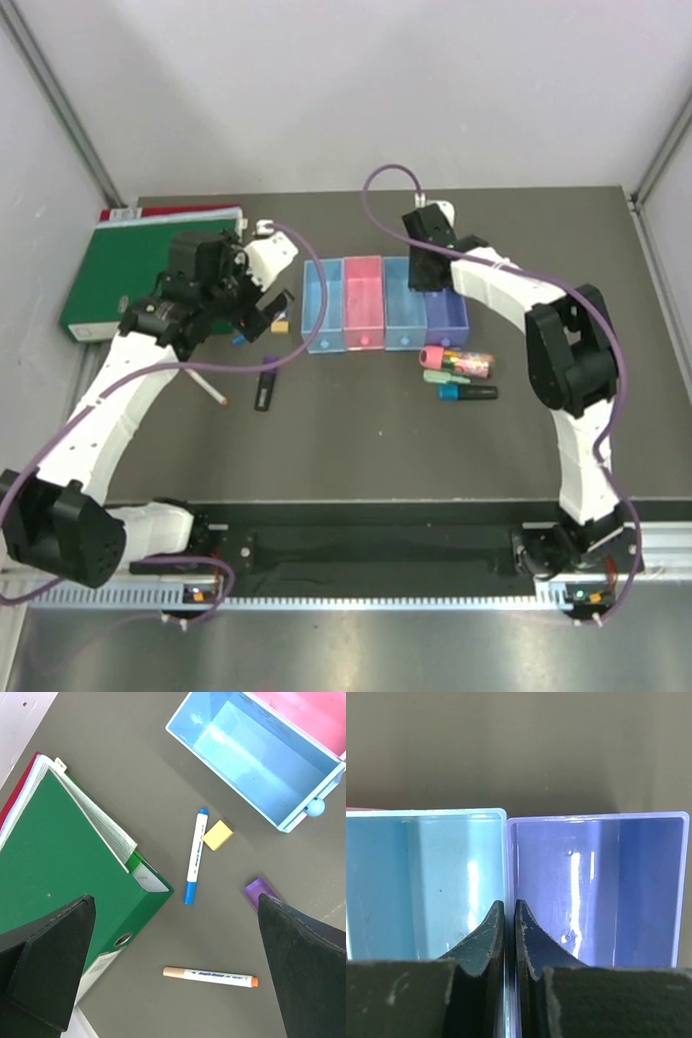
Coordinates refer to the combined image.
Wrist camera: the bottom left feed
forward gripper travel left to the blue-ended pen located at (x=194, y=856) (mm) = 159
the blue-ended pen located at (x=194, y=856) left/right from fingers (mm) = right by 24
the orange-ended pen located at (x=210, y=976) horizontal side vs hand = right
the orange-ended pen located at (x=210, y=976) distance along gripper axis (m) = 0.040
